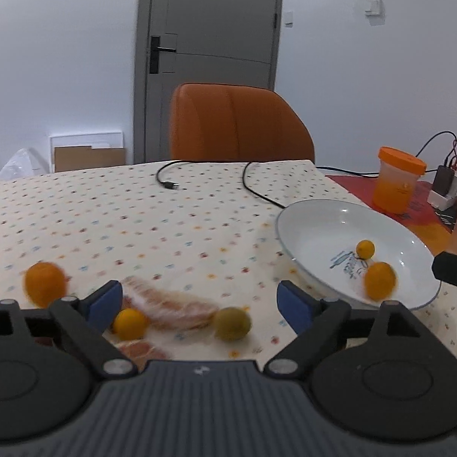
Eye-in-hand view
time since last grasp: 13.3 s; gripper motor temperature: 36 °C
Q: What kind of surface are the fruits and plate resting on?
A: A pale, speckled tabletop
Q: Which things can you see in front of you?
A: I can see a table with several fruits, a white plate, an orange-lidded container, some black cables, a chair and a door.
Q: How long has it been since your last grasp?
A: It has been 13.3 seconds since my last grasp.
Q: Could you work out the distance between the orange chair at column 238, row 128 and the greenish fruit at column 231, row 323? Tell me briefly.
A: ~63.4 centimetres
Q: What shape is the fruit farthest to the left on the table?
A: It is round, like a ball.
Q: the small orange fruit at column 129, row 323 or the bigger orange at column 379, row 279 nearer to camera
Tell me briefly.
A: The small orange fruit is closer to the camera.
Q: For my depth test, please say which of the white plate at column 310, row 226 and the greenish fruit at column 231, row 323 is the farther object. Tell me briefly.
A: The white plate is further.
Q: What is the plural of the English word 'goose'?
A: Geese
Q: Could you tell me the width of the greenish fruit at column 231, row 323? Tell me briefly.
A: 2.9 centimetres or so.
